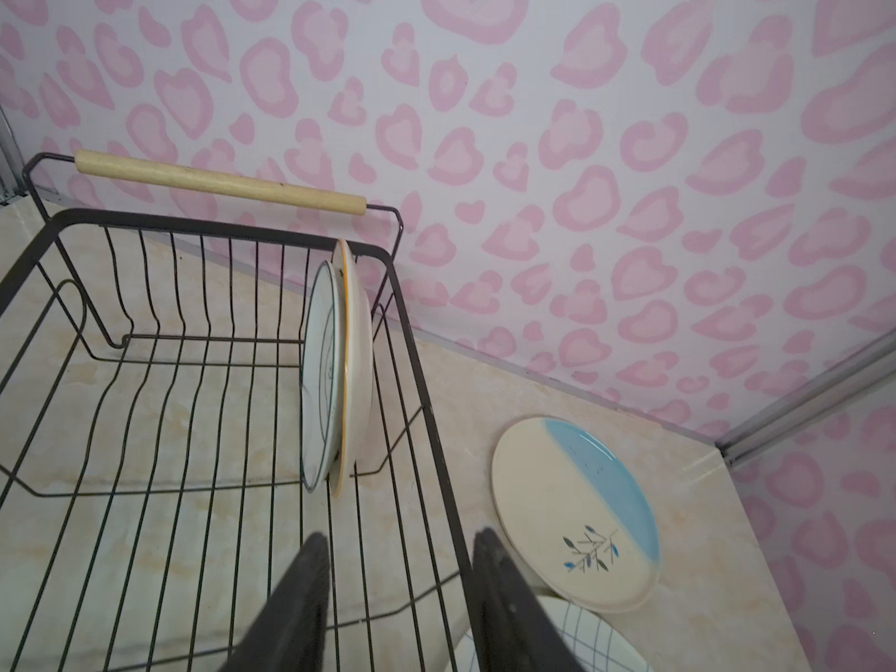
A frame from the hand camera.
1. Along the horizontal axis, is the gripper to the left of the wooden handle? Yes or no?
No.
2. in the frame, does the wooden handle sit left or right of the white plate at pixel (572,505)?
left
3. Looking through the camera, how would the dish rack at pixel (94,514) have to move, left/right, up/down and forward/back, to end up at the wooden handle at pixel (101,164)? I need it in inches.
0.6 right, then 11.1 up, then 0.5 back
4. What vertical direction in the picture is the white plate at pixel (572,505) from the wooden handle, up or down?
down
